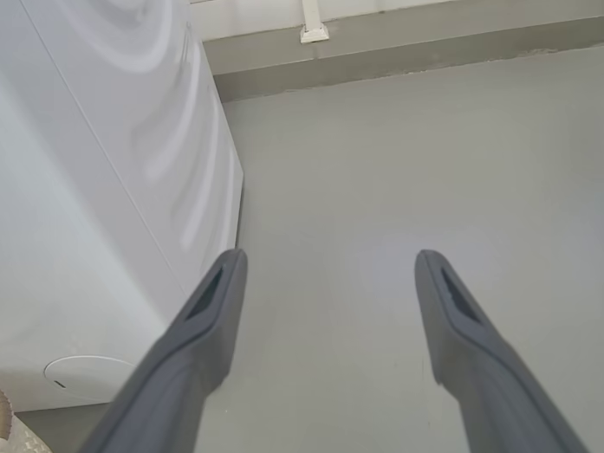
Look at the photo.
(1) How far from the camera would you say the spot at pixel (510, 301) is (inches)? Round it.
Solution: About 19 inches.
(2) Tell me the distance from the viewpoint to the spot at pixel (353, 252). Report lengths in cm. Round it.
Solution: About 59 centimetres.
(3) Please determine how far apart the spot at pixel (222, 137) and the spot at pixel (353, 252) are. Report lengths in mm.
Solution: About 248 millimetres.
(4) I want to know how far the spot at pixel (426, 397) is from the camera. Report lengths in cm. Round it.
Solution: About 43 centimetres.
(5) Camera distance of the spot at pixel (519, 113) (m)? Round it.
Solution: About 0.74 metres.
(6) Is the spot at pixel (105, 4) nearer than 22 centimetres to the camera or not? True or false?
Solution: False.
